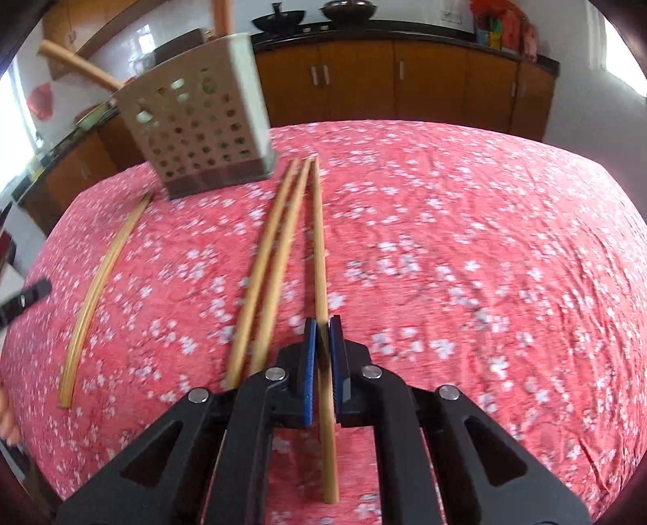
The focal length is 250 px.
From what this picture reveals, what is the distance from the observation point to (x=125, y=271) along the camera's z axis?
17.8 cm

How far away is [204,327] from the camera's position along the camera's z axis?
137 mm

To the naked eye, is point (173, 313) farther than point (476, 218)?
No

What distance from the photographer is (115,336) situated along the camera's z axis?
0.449 feet

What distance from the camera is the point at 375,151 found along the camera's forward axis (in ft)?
0.788

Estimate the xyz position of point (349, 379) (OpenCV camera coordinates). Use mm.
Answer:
(9, 39, 77)

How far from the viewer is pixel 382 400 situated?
65mm

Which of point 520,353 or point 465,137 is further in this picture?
point 465,137

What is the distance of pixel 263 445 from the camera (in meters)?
0.050

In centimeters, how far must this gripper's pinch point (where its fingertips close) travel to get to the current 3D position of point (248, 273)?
6.6

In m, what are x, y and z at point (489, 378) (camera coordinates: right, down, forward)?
(0.087, 0.061, 0.098)

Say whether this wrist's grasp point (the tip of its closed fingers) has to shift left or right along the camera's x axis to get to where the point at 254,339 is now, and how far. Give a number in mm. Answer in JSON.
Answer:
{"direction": "left", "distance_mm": 39}

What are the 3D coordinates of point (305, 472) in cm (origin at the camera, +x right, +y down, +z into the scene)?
(-0.8, 9.7, 8.5)

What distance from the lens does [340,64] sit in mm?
929

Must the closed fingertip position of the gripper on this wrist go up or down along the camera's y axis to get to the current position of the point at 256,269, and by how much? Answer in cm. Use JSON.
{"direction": "up", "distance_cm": 3.2}

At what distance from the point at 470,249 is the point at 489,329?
0.059 meters

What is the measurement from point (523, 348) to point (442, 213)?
11.6cm

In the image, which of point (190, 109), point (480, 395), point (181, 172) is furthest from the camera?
point (181, 172)

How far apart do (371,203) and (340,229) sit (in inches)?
1.45

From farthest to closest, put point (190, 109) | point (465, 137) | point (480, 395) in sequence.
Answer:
1. point (465, 137)
2. point (190, 109)
3. point (480, 395)

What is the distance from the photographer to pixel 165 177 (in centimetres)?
21.6

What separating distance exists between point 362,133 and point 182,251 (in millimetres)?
236

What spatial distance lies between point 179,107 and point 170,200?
0.113 m

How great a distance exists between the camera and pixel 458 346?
113mm

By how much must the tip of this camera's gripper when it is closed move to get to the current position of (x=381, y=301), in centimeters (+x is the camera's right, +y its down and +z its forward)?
(3.2, -1.4, 0.7)

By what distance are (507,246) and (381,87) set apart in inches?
49.40

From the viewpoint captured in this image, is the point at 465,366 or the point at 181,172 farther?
the point at 181,172
